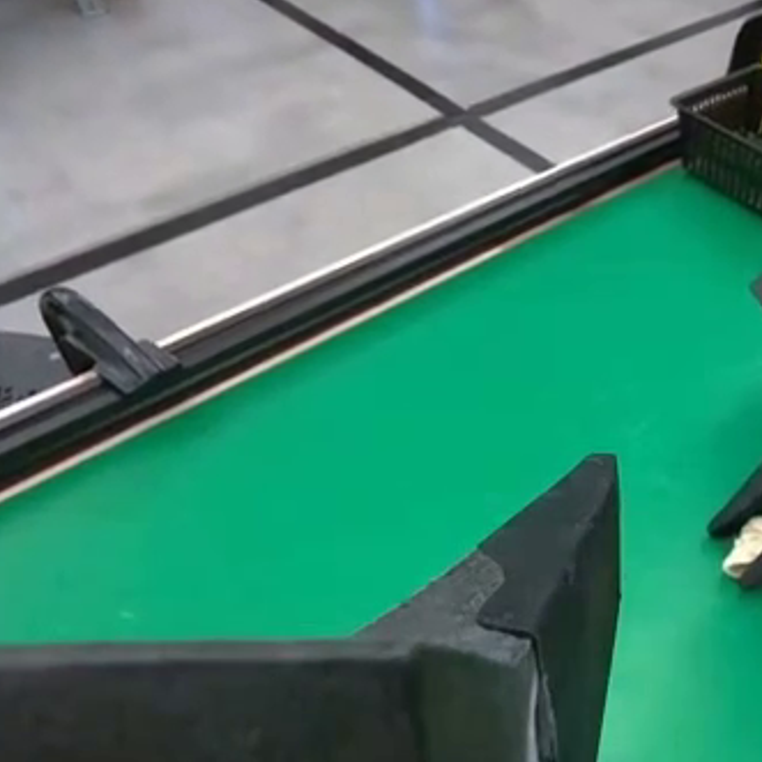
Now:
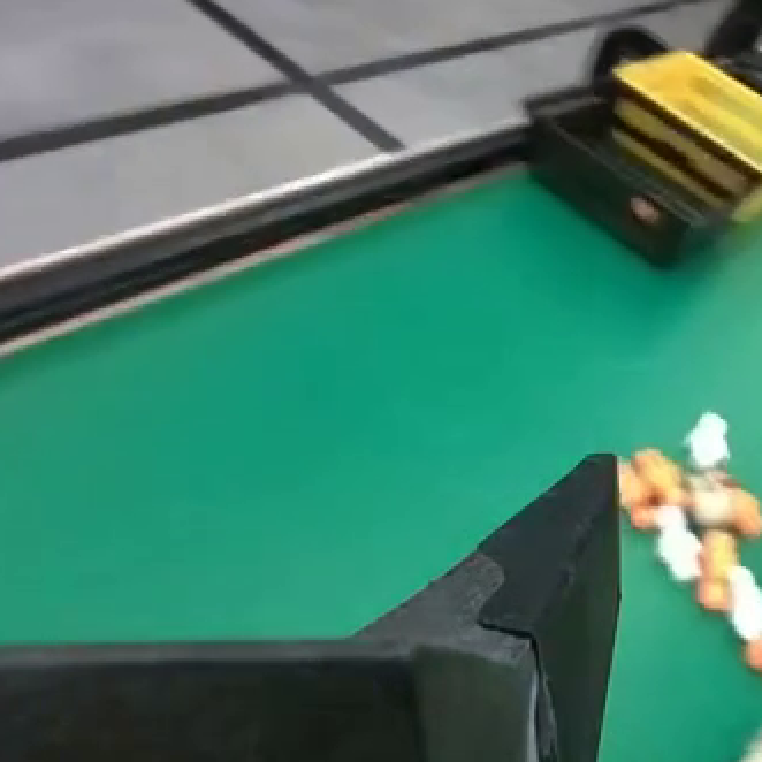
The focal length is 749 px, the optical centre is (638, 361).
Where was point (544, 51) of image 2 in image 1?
[682, 53]
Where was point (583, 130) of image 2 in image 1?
[734, 121]
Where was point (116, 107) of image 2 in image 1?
[303, 160]
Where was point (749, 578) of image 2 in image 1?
out of view
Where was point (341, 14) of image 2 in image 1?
[485, 48]
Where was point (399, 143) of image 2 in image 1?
[548, 162]
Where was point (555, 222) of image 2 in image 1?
[714, 215]
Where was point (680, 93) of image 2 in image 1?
out of view
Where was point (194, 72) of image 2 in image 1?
[364, 120]
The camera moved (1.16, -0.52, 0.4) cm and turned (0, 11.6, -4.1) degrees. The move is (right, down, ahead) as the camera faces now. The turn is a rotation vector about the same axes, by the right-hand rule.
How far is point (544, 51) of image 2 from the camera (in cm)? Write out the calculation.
Same point in image 1: (682, 53)
Lens distortion: small
Without the rotation = (682, 53) rotated by (0, -11.6, 4.1) degrees = (552, 50)
Disparity in x = 552 − 544 = 8 px, too small to triangulate
Depth by eye ≈ 250.4 cm
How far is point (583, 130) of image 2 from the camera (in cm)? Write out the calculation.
Same point in image 1: (734, 121)
Lens distortion: small
Without the rotation = (734, 121) rotated by (0, -11.6, 4.1) degrees = (599, 125)
Disparity in x = 599 − 583 = 16 px
Pixels from centre = 599 − 638 = -39 px
Depth = (focal length × move right − pixels from centre × move ahead) / disparity = (749 × 1.16 − (-39) × 0.4) / 16 = (868.84 − (-15.6)) / 16 = 884.44 / 16 = 55.3 cm
